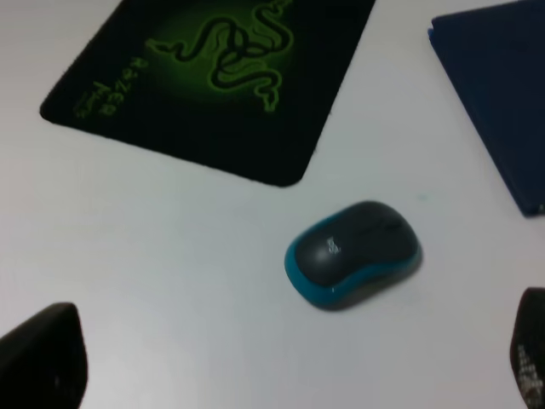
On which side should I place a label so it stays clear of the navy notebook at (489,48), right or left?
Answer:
left
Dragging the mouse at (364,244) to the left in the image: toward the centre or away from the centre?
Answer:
toward the centre
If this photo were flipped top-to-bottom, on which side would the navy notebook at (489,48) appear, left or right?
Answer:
right
